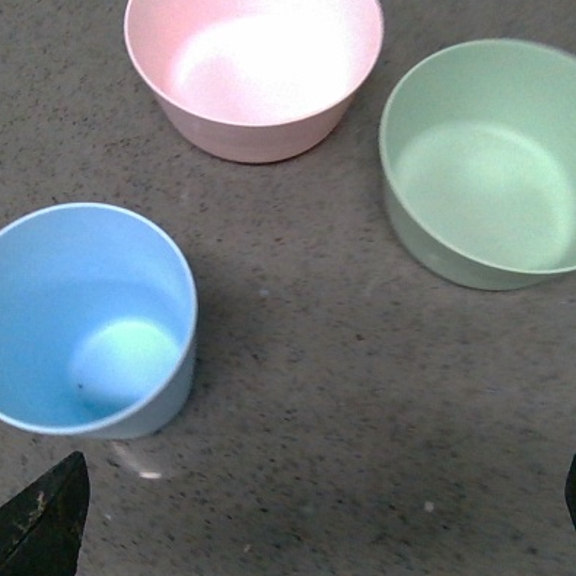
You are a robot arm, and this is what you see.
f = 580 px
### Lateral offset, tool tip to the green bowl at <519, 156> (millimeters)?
118 mm right.

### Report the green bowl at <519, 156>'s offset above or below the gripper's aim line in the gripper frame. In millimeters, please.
3 mm up.

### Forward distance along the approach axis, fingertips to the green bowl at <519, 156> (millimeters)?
223 mm.

